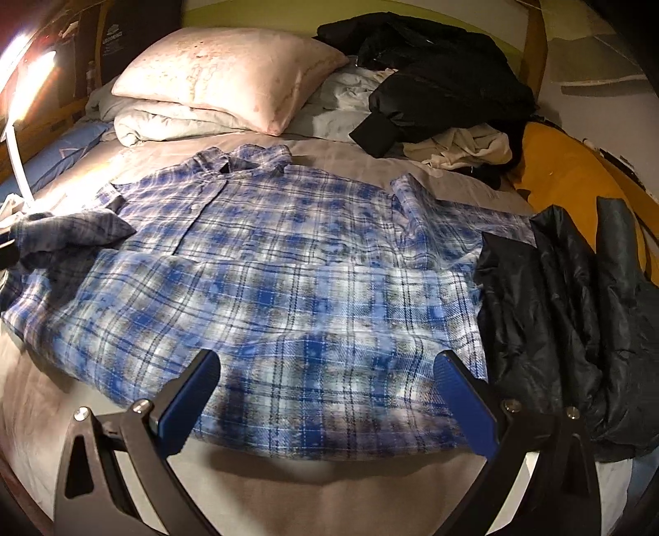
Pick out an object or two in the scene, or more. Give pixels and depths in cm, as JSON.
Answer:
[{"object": "pillow", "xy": [223, 74], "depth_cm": 44.2}, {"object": "bed", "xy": [288, 487], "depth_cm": 11.0}]

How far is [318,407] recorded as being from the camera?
129 mm

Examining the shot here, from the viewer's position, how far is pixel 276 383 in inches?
5.17

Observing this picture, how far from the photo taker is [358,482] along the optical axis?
0.114 metres

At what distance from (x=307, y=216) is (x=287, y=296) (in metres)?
0.136

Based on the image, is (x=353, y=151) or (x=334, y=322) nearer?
(x=334, y=322)

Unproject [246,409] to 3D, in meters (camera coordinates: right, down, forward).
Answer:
(-0.044, 0.070, 0.120)

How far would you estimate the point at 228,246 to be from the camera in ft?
0.813

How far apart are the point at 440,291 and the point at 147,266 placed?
9.82 inches

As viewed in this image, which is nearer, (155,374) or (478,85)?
(155,374)

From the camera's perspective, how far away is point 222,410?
0.116 metres

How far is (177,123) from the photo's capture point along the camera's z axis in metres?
0.523

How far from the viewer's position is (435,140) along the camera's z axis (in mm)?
496

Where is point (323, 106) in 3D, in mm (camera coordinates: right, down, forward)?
(-8, -474, 581)

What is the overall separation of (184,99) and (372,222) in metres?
0.650

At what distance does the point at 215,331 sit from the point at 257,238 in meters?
0.123

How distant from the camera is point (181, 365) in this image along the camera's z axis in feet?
0.426

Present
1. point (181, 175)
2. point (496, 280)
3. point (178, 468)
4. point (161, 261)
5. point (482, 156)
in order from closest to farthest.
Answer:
point (178, 468) < point (496, 280) < point (161, 261) < point (181, 175) < point (482, 156)
